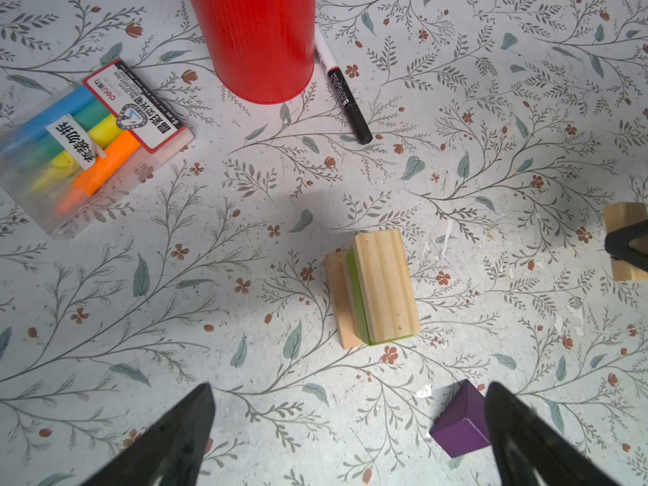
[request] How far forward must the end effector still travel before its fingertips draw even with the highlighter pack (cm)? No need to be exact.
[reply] The highlighter pack: 18 centimetres.
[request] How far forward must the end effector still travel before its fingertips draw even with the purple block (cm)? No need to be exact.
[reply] The purple block: 8 centimetres.
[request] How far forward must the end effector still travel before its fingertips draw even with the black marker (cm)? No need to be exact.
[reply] The black marker: 28 centimetres.
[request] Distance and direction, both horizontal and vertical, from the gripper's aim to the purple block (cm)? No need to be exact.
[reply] 9 centimetres to the right and 15 centimetres down.
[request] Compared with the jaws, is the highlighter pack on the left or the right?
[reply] Going by the photo, left.
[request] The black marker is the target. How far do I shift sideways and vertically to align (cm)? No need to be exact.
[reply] You'd go 2 centimetres to the left and 12 centimetres up.
